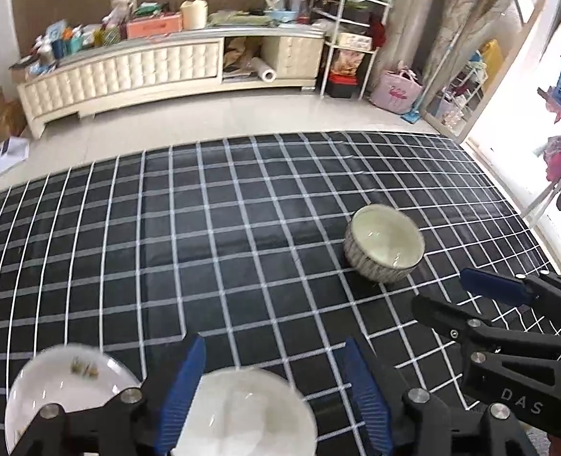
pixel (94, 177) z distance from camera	43.4 cm
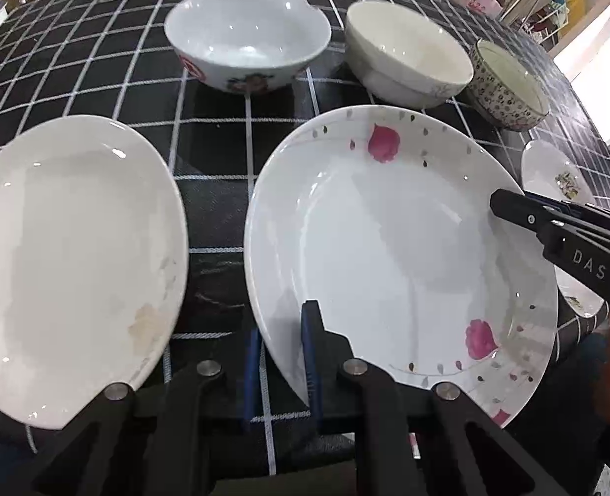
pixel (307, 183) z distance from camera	14.9 cm
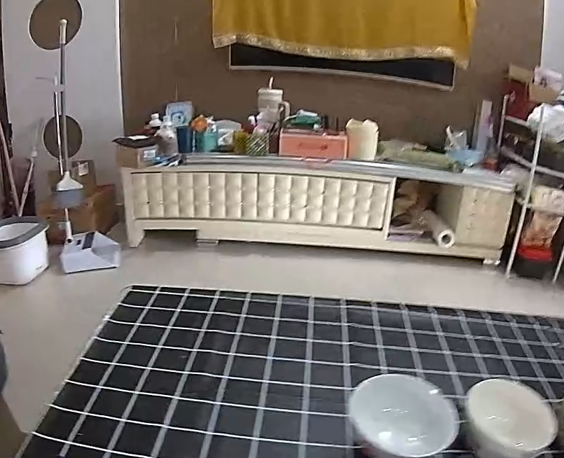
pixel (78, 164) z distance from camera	186.6 cm
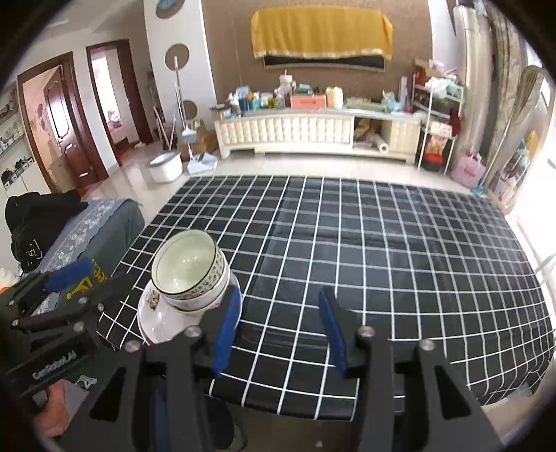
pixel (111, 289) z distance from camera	10.0 cm
